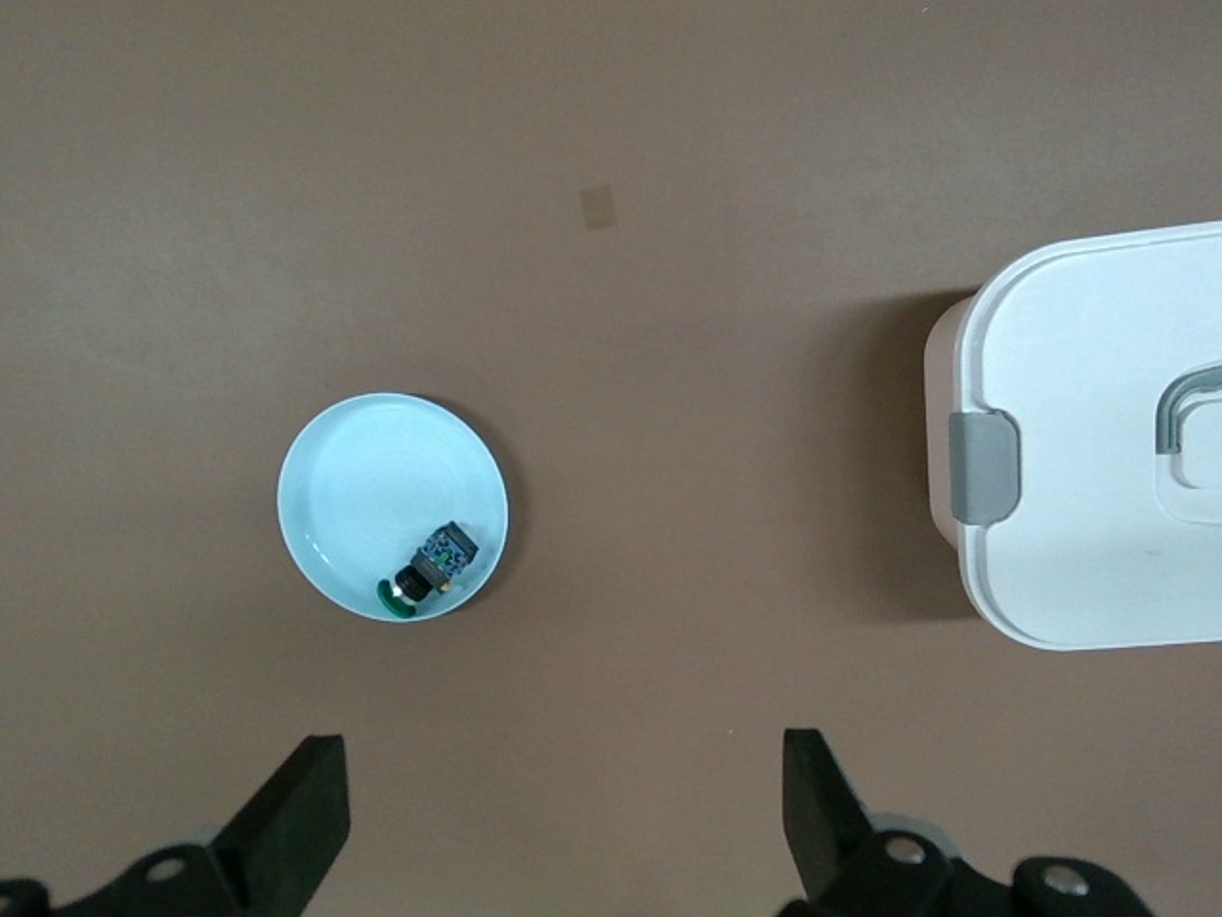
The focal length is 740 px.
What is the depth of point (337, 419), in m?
0.579
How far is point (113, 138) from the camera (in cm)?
56.0
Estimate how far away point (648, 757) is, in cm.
62.3
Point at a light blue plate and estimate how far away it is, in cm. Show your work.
Position in the image: (384, 469)
Edges: (279, 508), (506, 508)
Apparent size = 506 − 279 = 227 px
Real size ≈ 18.3 cm
Distance = focal length × real size / apparent size = 740 × 18.3 / 227 = 59.7 cm
